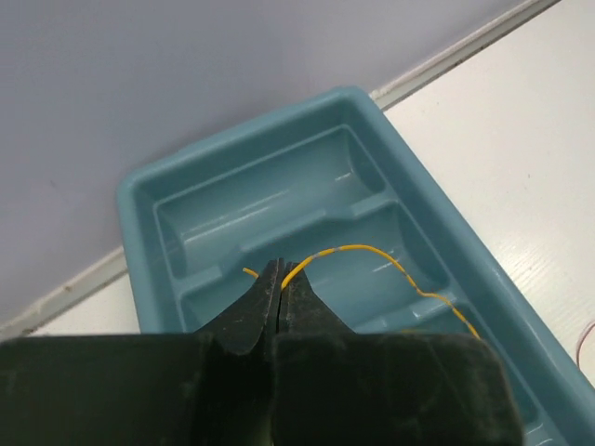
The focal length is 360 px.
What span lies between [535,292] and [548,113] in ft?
0.831

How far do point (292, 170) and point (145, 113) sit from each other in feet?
0.563

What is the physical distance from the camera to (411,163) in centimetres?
35.5

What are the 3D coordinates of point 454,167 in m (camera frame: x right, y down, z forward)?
(0.193, -0.076, 0.454)

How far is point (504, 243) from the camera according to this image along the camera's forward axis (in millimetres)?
399

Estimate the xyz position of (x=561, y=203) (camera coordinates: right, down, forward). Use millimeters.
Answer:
(299, -28, 412)

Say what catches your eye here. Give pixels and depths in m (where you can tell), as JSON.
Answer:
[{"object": "yellow wire", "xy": [374, 249]}, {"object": "tray", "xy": [149, 177], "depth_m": 0.394}]

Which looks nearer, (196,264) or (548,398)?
(548,398)

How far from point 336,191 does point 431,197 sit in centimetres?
13.1

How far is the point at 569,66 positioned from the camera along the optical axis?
50.6cm

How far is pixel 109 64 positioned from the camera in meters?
0.307

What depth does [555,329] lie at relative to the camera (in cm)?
35.2

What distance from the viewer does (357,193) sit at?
434 mm

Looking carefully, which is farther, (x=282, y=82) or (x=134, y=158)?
(x=282, y=82)

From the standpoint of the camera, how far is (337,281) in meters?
0.392

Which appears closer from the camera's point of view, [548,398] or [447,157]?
[548,398]

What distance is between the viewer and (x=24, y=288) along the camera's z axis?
16.89 inches

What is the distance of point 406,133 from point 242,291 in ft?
0.984
